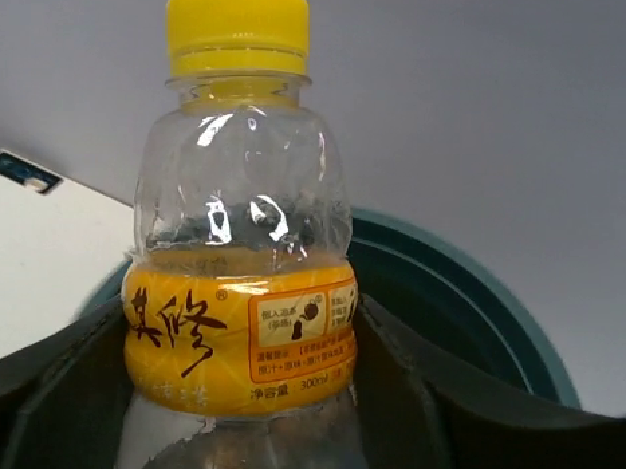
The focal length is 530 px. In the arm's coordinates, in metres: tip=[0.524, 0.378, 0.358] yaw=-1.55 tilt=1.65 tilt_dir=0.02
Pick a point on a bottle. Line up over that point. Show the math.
Bottle: at (241, 466)
Spot straight below the gripper: (245, 306)
Error right in the picture ≈ 0.001 m
Error up in the picture ≈ -0.044 m
Picture right, in the arm's axes = (cos(yaw), sin(yaw)) = (cos(-1.55), sin(-1.55)) = (0.021, -1.000)
Picture up, in the arm's axes = (-sin(yaw), cos(yaw)) = (1.000, 0.021)
Move = error right · picture right + error up · picture up = 0.001 · (0.021, -1.000) + (-0.044) · (1.000, 0.021) = (-0.044, -0.002) m
New position = tip + move = (0.524, 0.378) + (-0.044, -0.002) = (0.480, 0.376) m
Distance to move = √((-0.044)² + (-0.002)²) = 0.044 m
Lined up before the move (within 0.02 m)? 0.044 ≥ 0.02, so no
